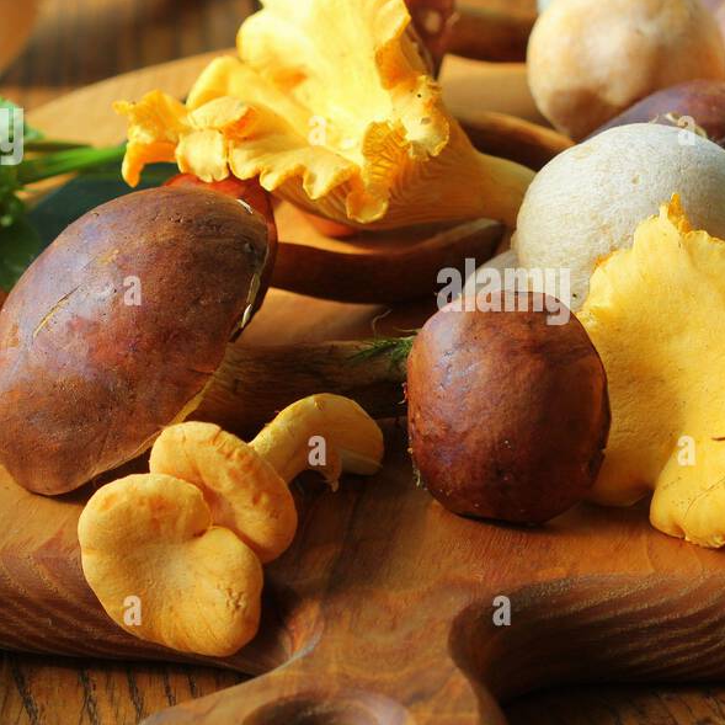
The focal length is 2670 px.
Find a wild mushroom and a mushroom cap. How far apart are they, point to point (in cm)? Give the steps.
Wild mushroom: at (329, 95), depth ≈ 54.8 cm
Mushroom cap: at (120, 330), depth ≈ 48.1 cm
Gap in the image plane ≈ 5.9 cm
Depth gap = 54.8 − 48.1 = 6.7 cm
Total distance = √(gap in the image plane² + depth gap²) = √(5.9² + 6.7²) = 8.9 cm
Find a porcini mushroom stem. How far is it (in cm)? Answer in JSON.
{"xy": [302, 378], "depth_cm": 52.2}
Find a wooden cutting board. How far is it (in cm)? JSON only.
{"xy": [334, 602], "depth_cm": 47.0}
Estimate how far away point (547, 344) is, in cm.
46.9
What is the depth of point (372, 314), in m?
0.570
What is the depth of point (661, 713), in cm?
46.9
